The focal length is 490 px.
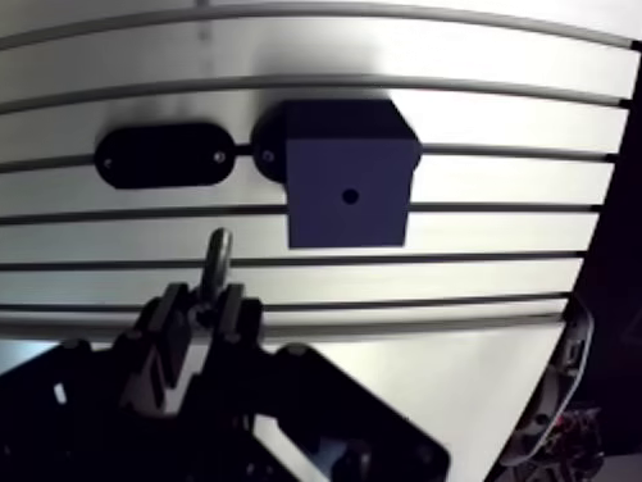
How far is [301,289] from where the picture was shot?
0.418m

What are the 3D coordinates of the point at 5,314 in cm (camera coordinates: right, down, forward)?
(-31.7, 7.3, 41.8)

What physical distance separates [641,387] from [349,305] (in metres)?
2.645

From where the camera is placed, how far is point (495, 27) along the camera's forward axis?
0.987ft

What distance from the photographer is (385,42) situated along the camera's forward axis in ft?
1.002

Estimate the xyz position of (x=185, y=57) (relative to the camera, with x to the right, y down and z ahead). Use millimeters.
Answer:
(-89, -122, 301)

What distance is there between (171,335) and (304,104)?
211mm

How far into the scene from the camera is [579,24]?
11.72 inches

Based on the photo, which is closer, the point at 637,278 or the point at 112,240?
the point at 112,240

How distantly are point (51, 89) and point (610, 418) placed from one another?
3029 mm

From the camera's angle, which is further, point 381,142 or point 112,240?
point 112,240

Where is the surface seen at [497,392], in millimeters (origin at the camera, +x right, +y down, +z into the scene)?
(199, 168, 506)

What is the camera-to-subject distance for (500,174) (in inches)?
14.47

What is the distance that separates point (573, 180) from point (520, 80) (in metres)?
0.106

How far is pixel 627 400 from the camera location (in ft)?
7.515

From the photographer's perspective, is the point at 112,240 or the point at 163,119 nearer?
the point at 163,119

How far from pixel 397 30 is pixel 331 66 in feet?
0.168

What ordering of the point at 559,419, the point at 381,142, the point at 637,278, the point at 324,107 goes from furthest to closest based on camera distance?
the point at 559,419 > the point at 637,278 > the point at 324,107 > the point at 381,142

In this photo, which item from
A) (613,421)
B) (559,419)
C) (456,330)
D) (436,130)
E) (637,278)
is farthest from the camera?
(613,421)

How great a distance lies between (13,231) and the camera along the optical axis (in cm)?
36.4

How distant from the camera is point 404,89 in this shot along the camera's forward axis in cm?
32.5

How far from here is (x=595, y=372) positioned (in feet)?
6.829

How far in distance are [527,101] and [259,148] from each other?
0.200 m
